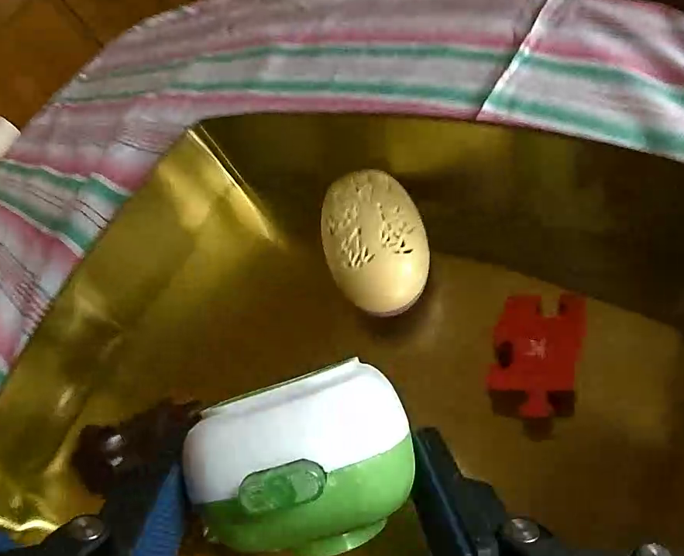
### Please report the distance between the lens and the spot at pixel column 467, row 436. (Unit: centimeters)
around 16.0 cm

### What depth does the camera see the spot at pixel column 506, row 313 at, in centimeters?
around 16.2 cm

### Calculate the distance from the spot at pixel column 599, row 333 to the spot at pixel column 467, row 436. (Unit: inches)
around 2.5 in

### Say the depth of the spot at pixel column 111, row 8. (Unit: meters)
around 0.792 m

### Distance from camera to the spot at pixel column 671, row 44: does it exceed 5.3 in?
yes

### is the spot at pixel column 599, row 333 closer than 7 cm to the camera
no

